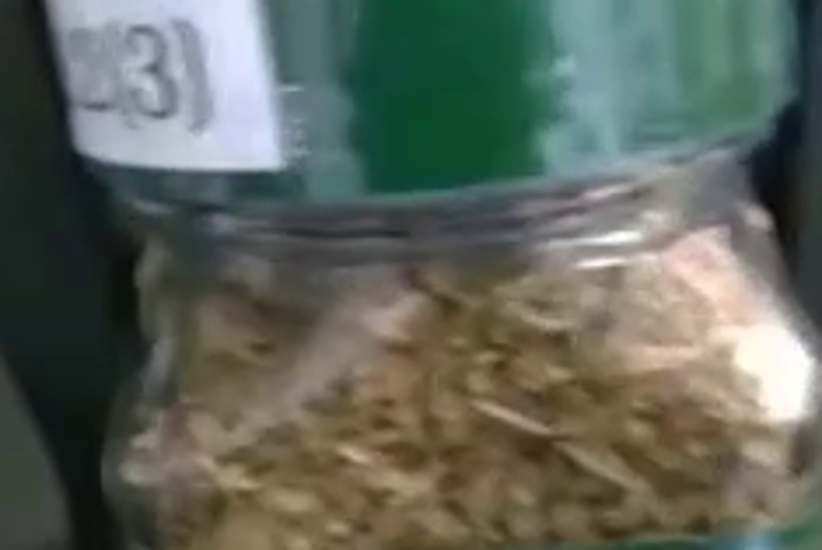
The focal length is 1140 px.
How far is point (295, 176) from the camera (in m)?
0.064
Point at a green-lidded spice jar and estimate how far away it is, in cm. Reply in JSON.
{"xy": [480, 446], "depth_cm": 6.9}
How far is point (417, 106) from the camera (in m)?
0.061
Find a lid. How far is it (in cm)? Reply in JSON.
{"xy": [442, 40], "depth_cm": 6.0}
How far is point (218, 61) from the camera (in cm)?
6.3
